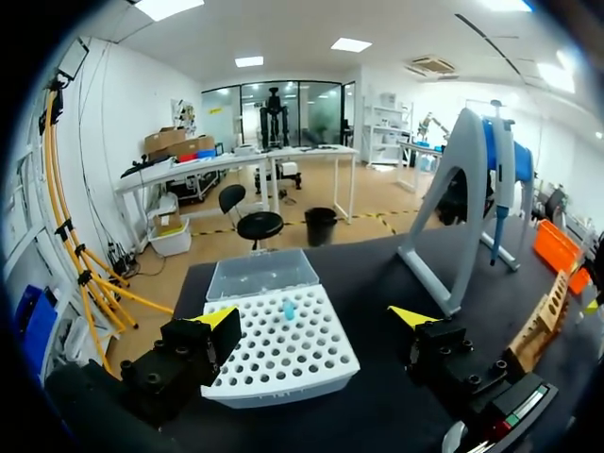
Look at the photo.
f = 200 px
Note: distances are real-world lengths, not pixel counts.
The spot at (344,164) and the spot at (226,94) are 3.81 m apart.
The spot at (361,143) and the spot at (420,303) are 4.86 m apart.
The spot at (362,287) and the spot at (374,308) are 0.04 m apart.
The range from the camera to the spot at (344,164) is 4.34 m.
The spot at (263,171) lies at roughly 1.55 m from the camera.
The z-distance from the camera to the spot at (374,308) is 0.26 m.
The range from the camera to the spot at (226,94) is 4.07 m.
